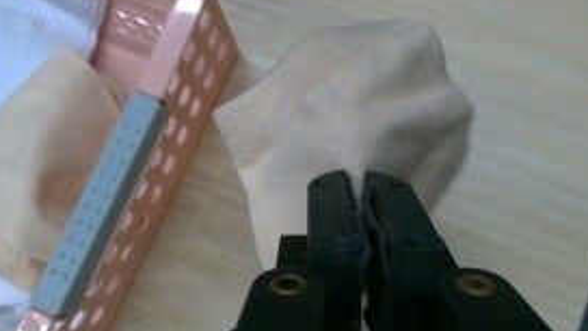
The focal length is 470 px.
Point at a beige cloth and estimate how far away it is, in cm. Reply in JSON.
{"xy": [357, 109], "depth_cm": 12.7}
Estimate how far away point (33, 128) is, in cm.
20.0
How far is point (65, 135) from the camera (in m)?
0.205
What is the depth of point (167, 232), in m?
0.238
